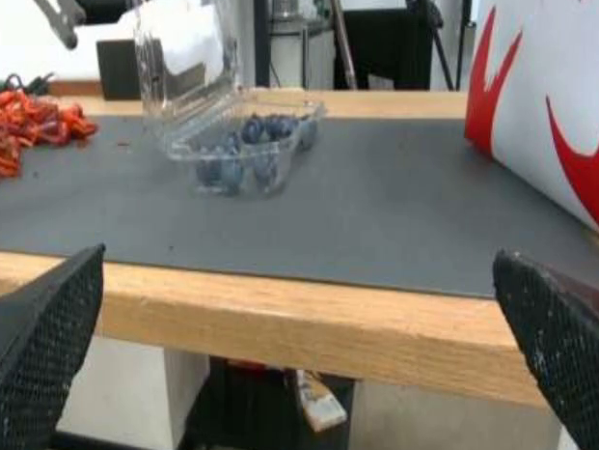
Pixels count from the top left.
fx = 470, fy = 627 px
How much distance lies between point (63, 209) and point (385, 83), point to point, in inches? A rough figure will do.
97 in
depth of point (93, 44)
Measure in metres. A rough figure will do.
0.89 m
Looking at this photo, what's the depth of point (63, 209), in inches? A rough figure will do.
13 in
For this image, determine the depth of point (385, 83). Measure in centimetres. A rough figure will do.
264 cm
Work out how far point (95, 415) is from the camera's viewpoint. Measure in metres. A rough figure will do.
1.19 m
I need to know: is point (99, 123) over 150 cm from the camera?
no
